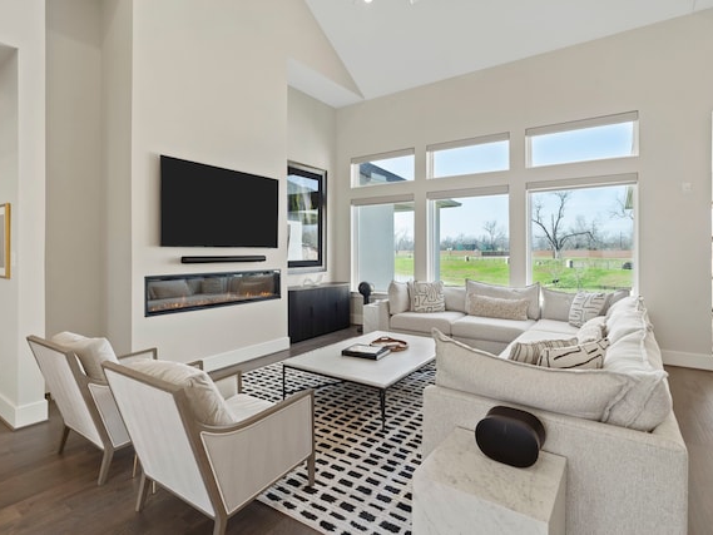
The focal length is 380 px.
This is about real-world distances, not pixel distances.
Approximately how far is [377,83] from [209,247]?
3885 millimetres

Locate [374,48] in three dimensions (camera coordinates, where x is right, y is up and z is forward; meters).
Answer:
(0.26, 3.21, 5.59)

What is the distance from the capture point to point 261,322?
188 inches

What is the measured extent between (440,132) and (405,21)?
1548 millimetres

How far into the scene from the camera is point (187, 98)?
3889 millimetres

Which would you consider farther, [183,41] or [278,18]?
[278,18]

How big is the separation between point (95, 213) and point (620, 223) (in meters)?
5.95

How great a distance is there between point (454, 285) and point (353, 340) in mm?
2514

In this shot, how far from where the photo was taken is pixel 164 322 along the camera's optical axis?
376 centimetres

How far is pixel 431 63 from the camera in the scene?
555cm

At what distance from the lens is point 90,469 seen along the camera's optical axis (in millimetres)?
2291

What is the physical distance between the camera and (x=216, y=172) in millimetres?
4172

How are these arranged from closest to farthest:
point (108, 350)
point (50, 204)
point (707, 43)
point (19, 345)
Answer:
point (108, 350) < point (19, 345) < point (50, 204) < point (707, 43)

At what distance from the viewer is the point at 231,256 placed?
437 centimetres

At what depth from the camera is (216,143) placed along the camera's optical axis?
4.18 metres

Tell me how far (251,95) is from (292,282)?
2.75 m

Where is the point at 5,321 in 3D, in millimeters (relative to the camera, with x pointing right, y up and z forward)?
(-2783, -426, 3012)

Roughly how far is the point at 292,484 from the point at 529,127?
5.09 m

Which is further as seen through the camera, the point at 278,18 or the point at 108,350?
the point at 278,18

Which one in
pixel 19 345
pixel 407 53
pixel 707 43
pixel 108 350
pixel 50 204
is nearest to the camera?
pixel 108 350

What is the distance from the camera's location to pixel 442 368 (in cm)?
176

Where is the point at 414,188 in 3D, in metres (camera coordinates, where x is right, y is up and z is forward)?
(0.92, 1.27, 6.12)

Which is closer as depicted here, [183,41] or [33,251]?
[33,251]
